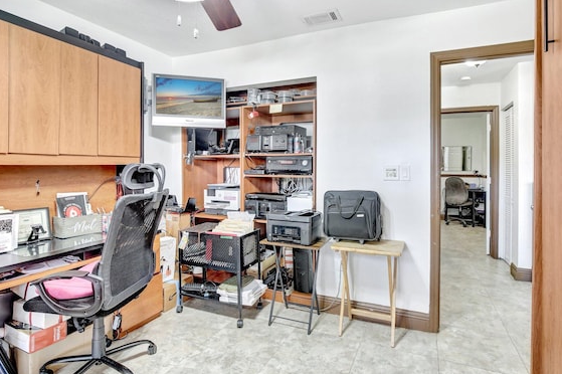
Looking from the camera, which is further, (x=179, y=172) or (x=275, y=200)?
(x=179, y=172)

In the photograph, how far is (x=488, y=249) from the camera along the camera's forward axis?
15.5ft

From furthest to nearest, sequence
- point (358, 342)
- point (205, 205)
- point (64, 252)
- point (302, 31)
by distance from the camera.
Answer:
point (205, 205) > point (302, 31) > point (358, 342) > point (64, 252)

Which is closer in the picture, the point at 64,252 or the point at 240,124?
the point at 64,252

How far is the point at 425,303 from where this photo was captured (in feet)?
8.59

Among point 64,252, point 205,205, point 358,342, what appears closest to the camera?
point 64,252

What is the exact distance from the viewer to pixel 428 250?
2.60 m

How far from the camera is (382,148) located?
2715 millimetres

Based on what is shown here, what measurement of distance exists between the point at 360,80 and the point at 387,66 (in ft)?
0.80

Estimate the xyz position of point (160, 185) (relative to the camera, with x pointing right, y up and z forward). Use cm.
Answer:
(-77, 1, 205)

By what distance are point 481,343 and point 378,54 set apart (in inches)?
95.0

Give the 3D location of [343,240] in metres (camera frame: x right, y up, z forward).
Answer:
(0.51, -0.44, 2.61)

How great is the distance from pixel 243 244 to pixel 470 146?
7.53 metres

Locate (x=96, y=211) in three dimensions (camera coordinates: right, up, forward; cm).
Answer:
(-163, -22, 284)

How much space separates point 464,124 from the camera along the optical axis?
8160 mm

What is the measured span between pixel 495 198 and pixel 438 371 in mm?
3224

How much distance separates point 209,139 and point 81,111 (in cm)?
141

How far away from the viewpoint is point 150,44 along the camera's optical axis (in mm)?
3317

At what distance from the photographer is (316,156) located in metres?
2.97

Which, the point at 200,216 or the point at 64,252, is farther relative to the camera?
the point at 200,216

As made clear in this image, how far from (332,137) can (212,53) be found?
1.69 meters

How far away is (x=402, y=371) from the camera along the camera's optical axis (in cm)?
207

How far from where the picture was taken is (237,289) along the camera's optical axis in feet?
9.18
